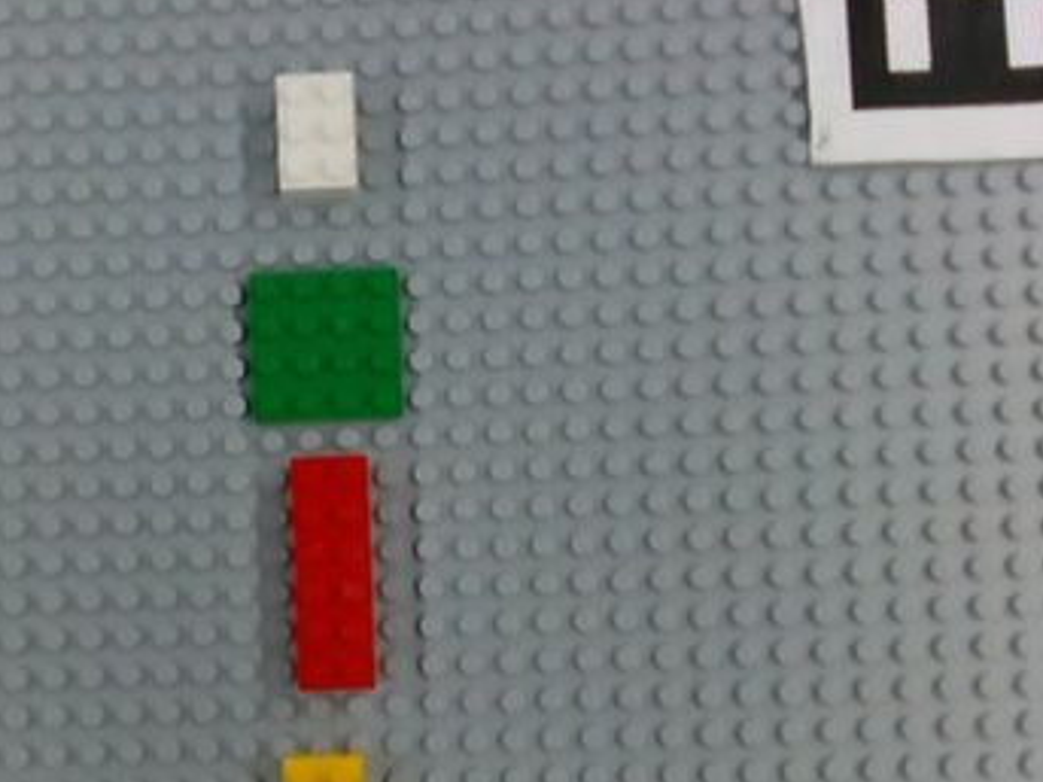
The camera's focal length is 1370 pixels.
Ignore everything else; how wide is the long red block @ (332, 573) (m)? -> 0.016 m
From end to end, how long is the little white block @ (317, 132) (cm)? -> 2.4 cm
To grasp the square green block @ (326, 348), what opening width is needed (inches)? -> 1.3 in
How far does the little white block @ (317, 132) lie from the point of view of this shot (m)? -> 0.284 m
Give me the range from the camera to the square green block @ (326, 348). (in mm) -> 286 mm
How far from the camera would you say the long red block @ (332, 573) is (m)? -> 0.277 m
